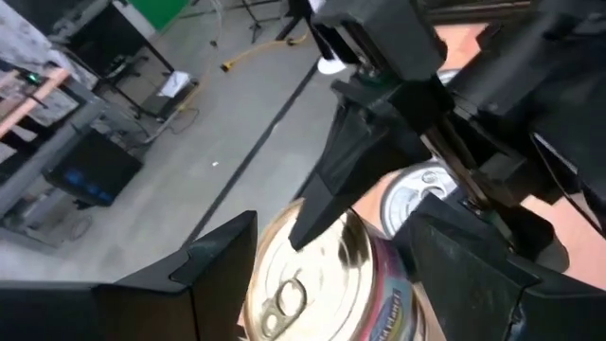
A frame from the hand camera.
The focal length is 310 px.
<question>Nearer to camera: the spot at pixel <165, 27>, or the spot at pixel <282, 130>?
a: the spot at pixel <165, 27>
b: the spot at pixel <282, 130></question>
<answer>b</answer>
<question>Need depth of the gold lid near <312, 275> from the camera.
a: 0.16 m
b: 0.34 m</question>
<answer>a</answer>
<question>How far does the gold lid near <312, 275> sit from the spot at pixel <77, 180>?
a: 1.15 m
b: 3.91 m
c: 2.60 m
d: 1.73 m</question>
<answer>c</answer>
<question>Figure out the depth difference between the spot at pixel <69, 137> and the closer spot at pixel <553, 133>
a: 2.09 m
b: 1.28 m</question>
<answer>a</answer>
<question>What's the straight distance from the spot at pixel <282, 130> over to the spot at pixel <69, 137>?
a: 1.56 m
b: 0.92 m</question>
<answer>a</answer>
<question>How far from the camera would you say the spot at pixel <77, 180> is?
a: 0.45 m
b: 0.76 m
c: 2.17 m
d: 1.29 m</question>
<answer>c</answer>
<question>How far from the camera would you say the spot at pixel <197, 166> is?
a: 2.20 m
b: 1.31 m</question>
<answer>a</answer>
<question>What depth would a depth sensor at the camera report for the spot at pixel <8, 112>?
a: 1.11 m
b: 2.02 m</question>
<answer>b</answer>
